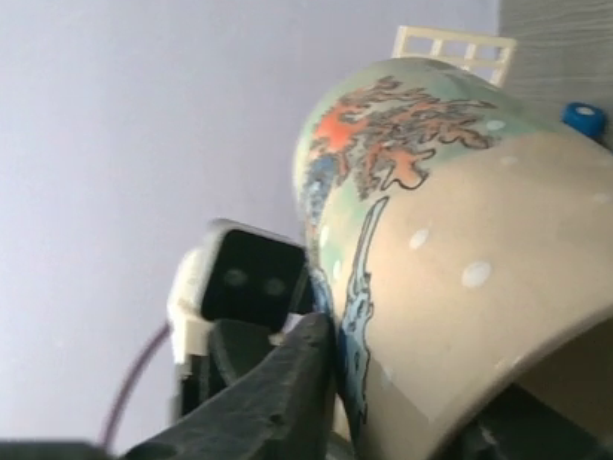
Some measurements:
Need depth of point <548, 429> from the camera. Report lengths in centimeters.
Point <548, 429> lies at roughly 8.1 cm from the camera.
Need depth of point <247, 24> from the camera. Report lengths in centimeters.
Point <247, 24> lies at roughly 62.0 cm from the camera.
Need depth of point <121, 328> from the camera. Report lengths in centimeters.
Point <121, 328> lies at roughly 66.1 cm from the camera.
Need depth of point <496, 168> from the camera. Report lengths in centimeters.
Point <496, 168> lies at roughly 11.2 cm from the camera.
